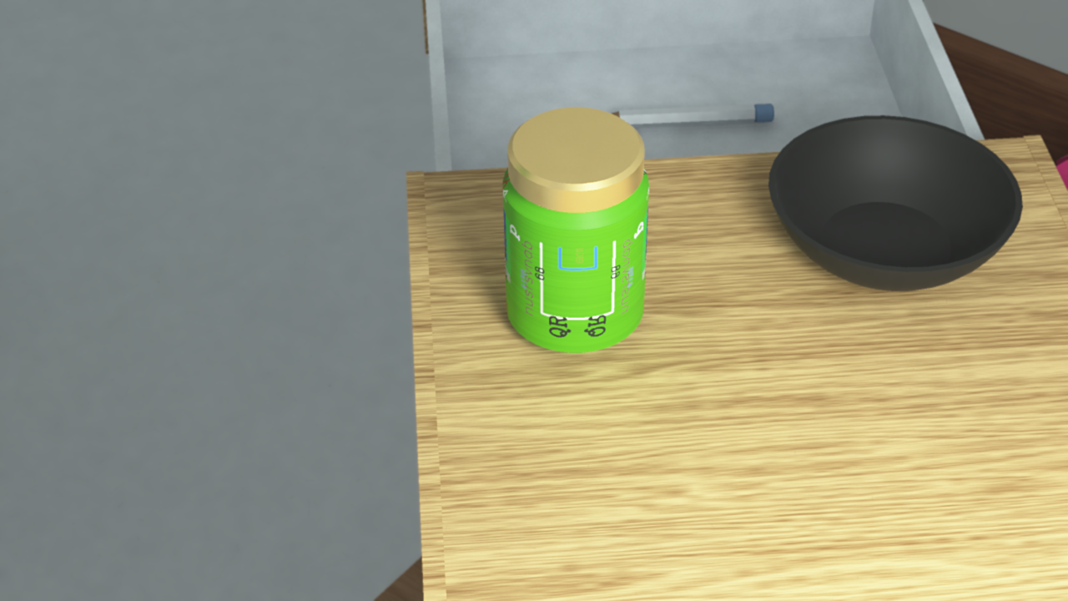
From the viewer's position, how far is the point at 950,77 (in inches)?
37.95

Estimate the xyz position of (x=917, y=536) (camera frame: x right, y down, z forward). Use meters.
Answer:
(0.149, 0.092, 0.689)

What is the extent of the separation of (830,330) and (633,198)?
0.118 m

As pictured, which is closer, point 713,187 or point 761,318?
point 761,318

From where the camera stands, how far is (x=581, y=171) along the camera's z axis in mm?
710

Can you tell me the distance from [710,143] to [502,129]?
0.123 metres

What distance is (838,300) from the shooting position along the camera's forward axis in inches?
31.17

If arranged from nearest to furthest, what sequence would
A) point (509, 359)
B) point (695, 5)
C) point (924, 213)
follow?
1. point (509, 359)
2. point (924, 213)
3. point (695, 5)

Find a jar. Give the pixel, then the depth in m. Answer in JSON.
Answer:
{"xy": [576, 229], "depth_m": 0.714}

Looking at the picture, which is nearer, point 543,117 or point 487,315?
point 543,117

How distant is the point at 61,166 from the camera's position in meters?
3.006

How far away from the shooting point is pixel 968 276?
2.633ft

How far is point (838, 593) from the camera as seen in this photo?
0.669 meters

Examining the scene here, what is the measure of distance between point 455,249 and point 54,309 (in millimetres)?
2042

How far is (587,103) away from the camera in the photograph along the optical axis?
106.4 centimetres

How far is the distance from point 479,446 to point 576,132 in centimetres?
13.5

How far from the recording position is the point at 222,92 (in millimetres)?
3162

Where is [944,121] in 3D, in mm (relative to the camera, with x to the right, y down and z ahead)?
(224, -98, 965)
